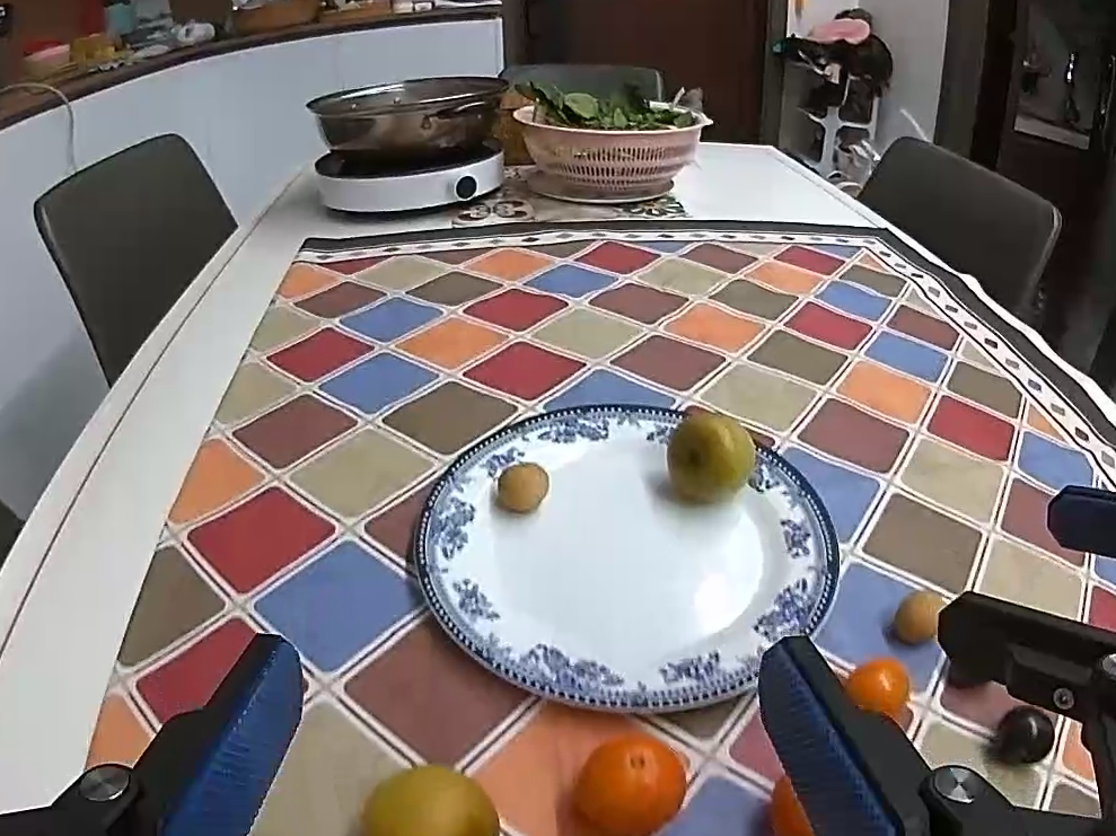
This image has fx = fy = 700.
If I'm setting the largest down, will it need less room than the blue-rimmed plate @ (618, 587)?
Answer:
yes
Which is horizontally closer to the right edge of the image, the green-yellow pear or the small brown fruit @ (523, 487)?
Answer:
the green-yellow pear
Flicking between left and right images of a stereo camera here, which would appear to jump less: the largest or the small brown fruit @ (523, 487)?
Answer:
the small brown fruit
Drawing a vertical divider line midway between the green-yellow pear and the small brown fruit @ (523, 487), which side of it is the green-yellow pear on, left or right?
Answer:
right
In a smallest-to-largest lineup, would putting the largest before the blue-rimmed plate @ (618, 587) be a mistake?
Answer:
no
